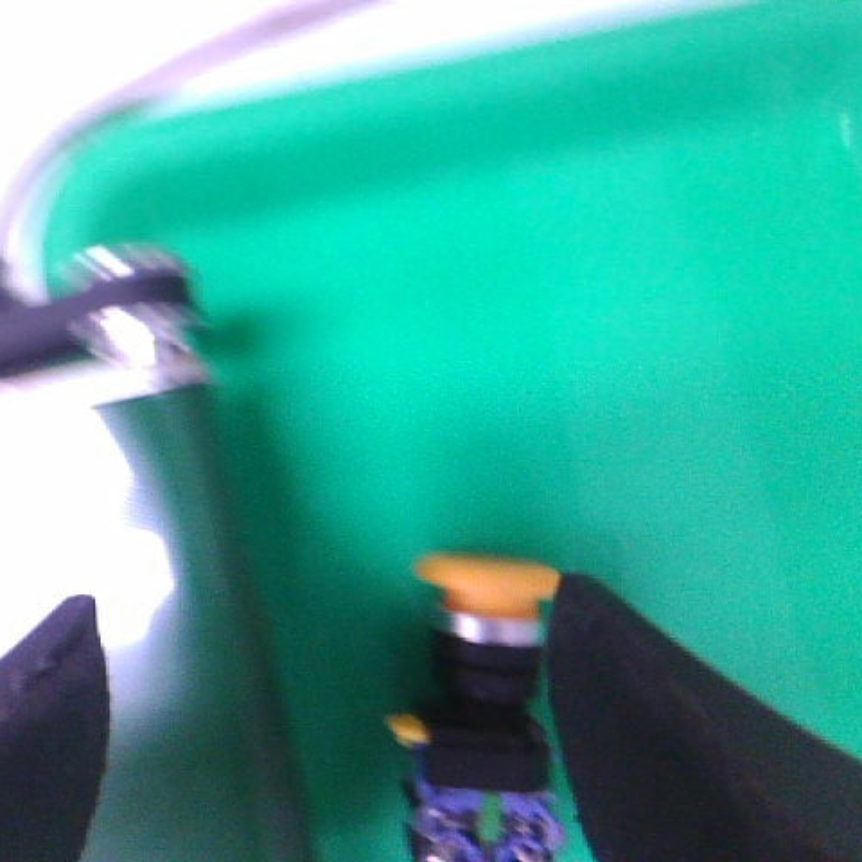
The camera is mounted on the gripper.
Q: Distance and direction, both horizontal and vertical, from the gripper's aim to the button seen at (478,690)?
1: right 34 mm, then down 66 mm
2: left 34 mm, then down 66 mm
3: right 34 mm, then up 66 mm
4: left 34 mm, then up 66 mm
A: 1
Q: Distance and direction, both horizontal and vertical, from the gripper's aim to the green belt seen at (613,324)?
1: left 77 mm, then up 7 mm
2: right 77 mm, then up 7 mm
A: 2
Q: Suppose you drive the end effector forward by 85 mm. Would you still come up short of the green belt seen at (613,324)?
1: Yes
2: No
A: 1
